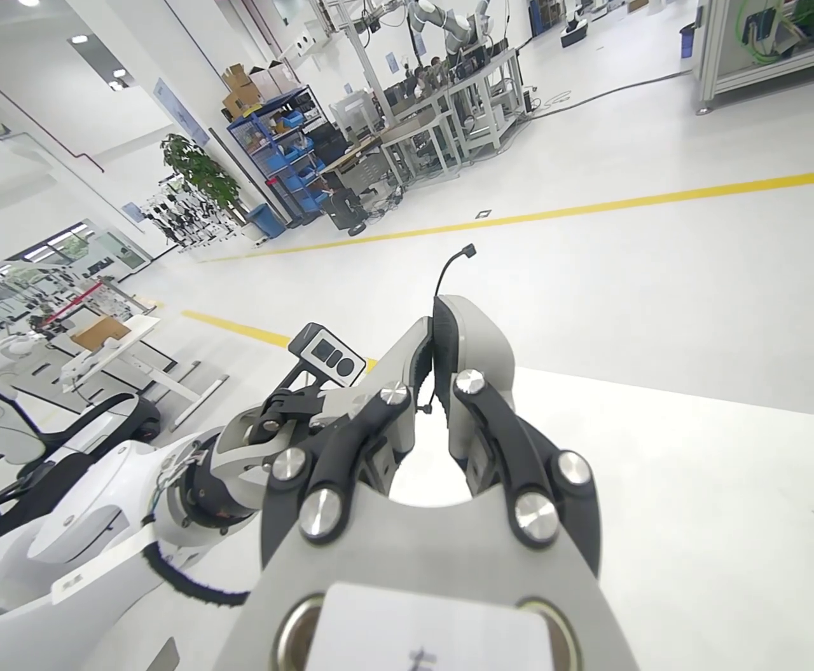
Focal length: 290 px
The physical width of the potted plant comes out to 0.51 m.
Between the potted plant and the white sticker seen at (369,628), the more distant from the lens is the potted plant.
Between the white sticker seen at (369,628) and the potted plant seen at (185,157), the distance is 6.00 m.
